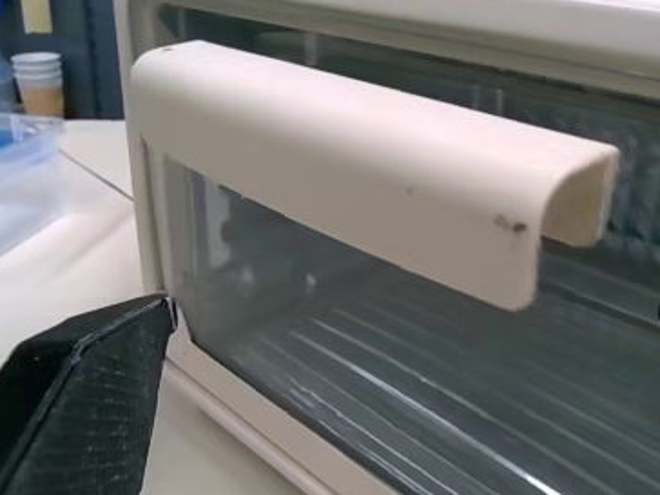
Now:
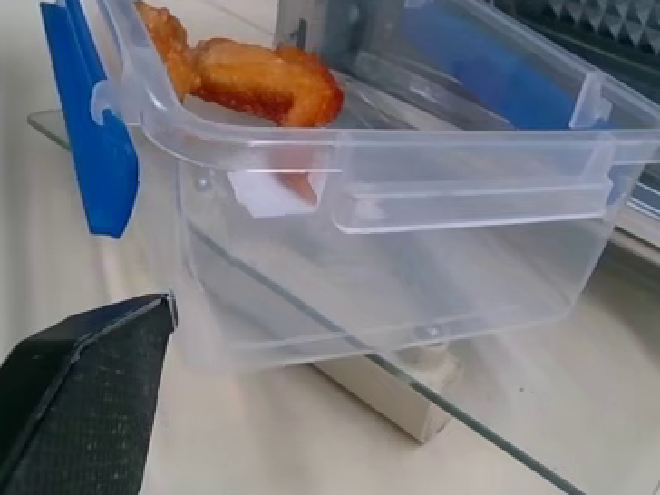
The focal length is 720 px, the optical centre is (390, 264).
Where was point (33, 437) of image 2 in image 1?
on the gripper
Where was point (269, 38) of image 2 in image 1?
hidden
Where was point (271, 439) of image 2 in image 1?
out of view
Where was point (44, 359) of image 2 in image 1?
on the gripper
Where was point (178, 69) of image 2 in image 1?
out of view
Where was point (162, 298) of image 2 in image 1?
on the gripper
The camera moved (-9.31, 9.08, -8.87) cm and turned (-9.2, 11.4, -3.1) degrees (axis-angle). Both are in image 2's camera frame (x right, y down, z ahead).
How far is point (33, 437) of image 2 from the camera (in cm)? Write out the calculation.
In image 1: it moves with the camera, so can't triangulate
Depth by eye ~ 6.3 cm
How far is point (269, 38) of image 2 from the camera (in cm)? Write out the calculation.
In image 1: hidden, so can't triangulate
Depth by eye ~ 37.2 cm
